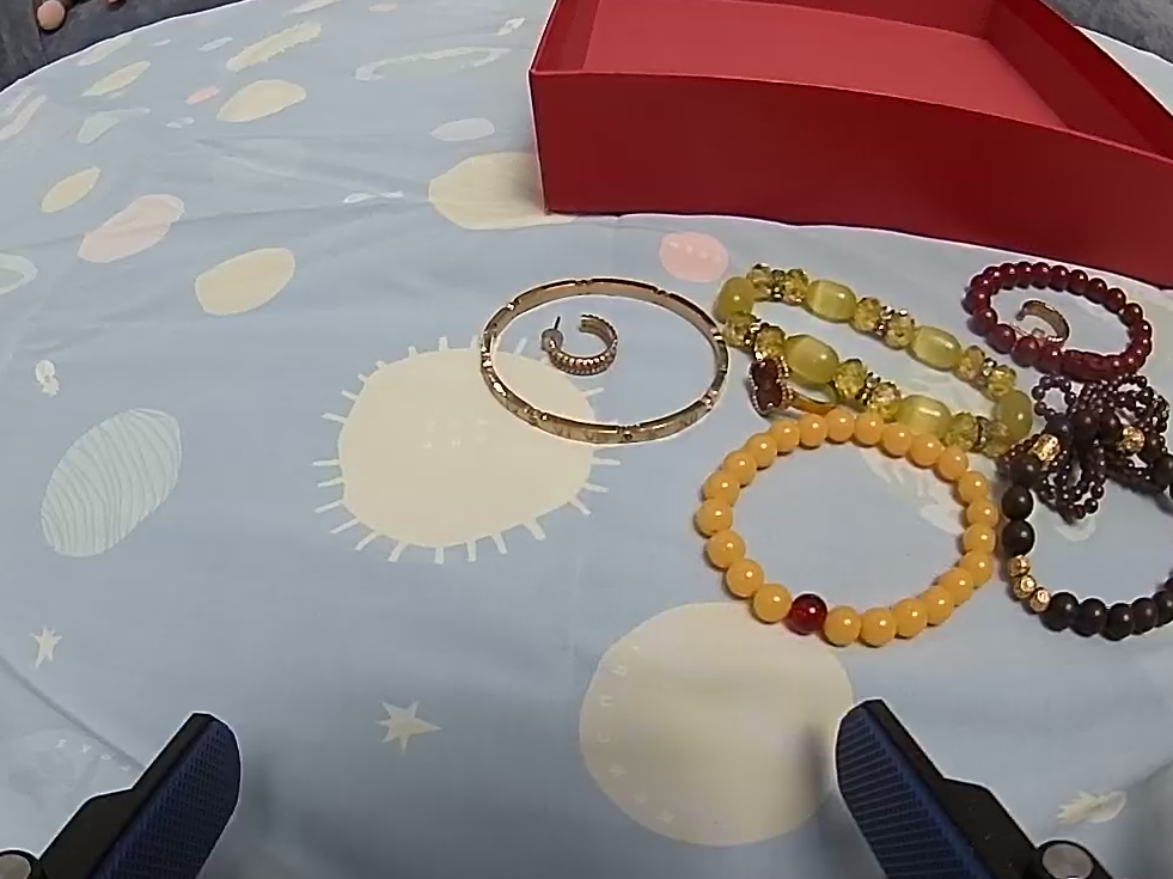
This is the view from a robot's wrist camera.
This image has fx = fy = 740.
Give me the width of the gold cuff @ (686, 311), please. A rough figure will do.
About 6 centimetres.
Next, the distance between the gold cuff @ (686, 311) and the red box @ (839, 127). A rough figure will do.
That's roughly 7 centimetres.
